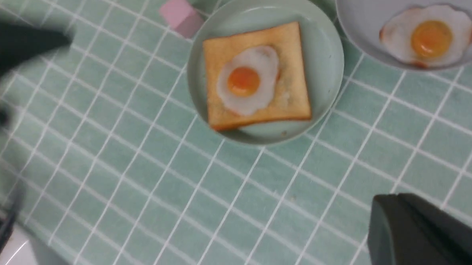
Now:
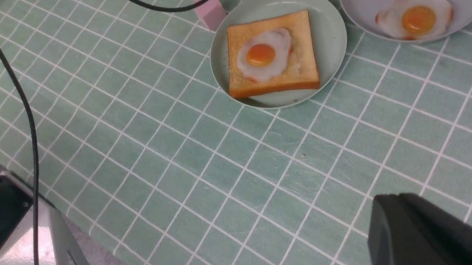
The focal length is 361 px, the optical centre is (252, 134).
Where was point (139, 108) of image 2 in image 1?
[113, 131]
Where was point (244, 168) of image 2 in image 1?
[230, 207]
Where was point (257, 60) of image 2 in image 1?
[240, 88]
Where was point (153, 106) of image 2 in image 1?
[127, 129]
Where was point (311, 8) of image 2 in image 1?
[302, 16]
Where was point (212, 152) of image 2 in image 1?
[194, 187]
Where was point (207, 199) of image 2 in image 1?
[191, 241]
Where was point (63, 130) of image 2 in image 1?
[34, 151]
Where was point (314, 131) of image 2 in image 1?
[305, 170]
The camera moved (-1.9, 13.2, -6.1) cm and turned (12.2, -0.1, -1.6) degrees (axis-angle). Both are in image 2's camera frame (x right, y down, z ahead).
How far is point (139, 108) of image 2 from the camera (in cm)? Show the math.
Match in image 1: (113, 131)
Lens distortion: small
Corrected for the turn = (113, 131) rotated by (-12.2, 0.1, 1.6) degrees = (110, 205)
Disparity in y = 205 − 108 = 97 px
Pixels from centre = 205 − 134 = 71 px
Depth = (focal length × move down − pixels from centre × move ahead) ÷ disparity = (361 × 13.2 − 71 × (-6.1)) ÷ 97 = (4765.2 − (-433.1)) ÷ 97 = 5198.3 ÷ 97 = 53.6 cm
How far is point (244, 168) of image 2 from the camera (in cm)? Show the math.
Match in image 1: (230, 207)
Lens distortion: small
Corrected for the turn = (230, 207) rotated by (-12.2, 0.1, 1.6) degrees = (226, 291)
Disparity in y = 291 − 168 = 123 px
Pixels from centre = 291 − 134 = 157 px
Depth = (focal length × move down − pixels from centre × move ahead) ÷ disparity = (361 × 13.2 − 157 × (-6.1)) ÷ 123 = (4765.2 − (-957.7)) ÷ 123 = 5722.9 ÷ 123 = 46.5 cm
